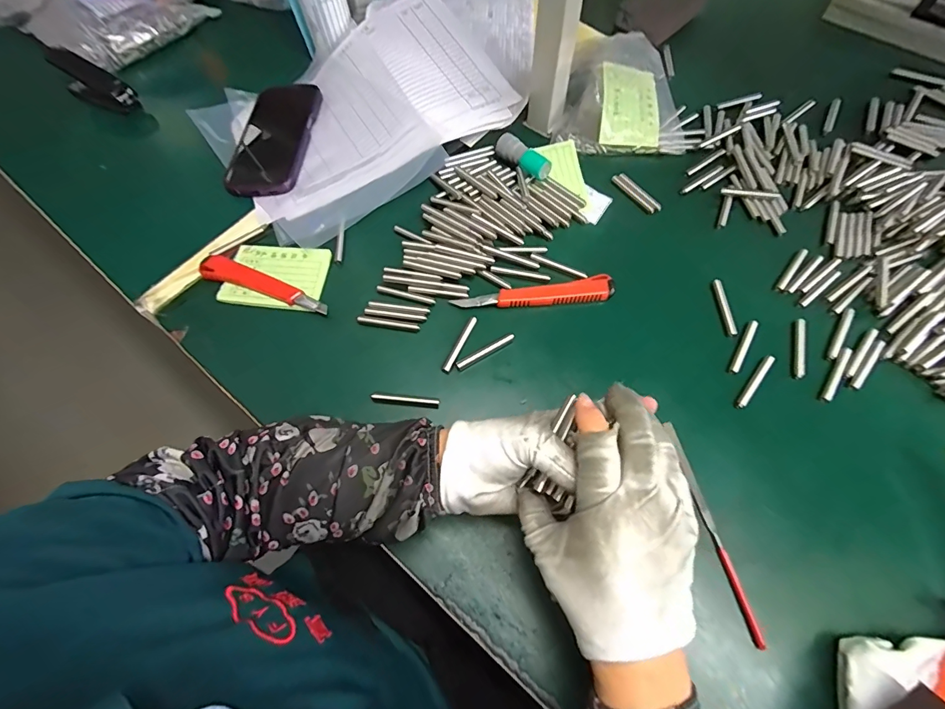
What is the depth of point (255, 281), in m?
0.40
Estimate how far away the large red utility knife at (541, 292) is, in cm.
40.2
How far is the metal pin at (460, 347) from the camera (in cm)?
38.6
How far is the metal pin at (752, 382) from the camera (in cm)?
36.5
